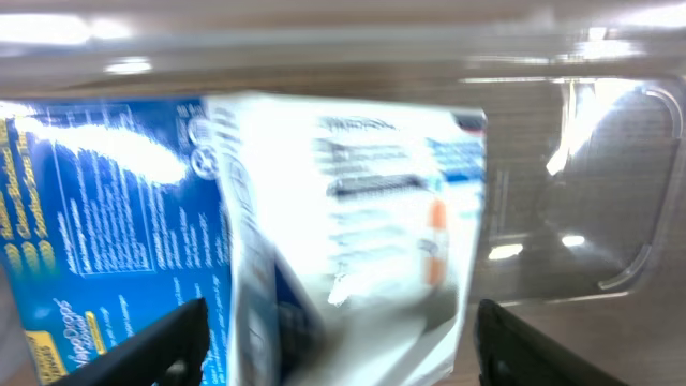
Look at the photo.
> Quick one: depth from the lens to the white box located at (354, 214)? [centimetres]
11.0
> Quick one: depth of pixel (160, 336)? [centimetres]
7.2
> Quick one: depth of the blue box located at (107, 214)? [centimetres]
11.4
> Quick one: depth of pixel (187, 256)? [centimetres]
11.9
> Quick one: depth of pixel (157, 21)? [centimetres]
13.2
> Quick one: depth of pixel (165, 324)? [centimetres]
7.4
